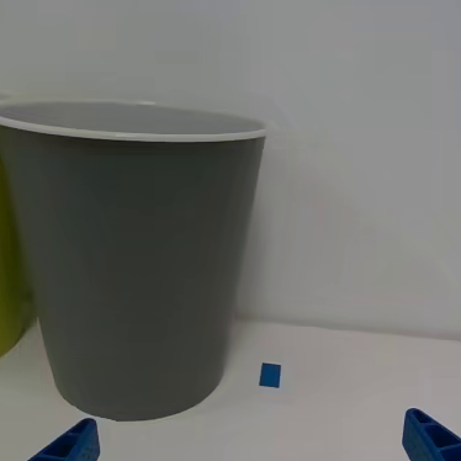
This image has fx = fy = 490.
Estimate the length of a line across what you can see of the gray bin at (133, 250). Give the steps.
Actual size ≈ 28.4 cm
Edge pixels: (120, 418), (124, 102)
Size in pixels = √((124 - 120)² + (418 - 102)²) = 316 px
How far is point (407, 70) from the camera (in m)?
0.437
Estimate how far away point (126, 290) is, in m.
0.334
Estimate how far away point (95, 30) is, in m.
0.438
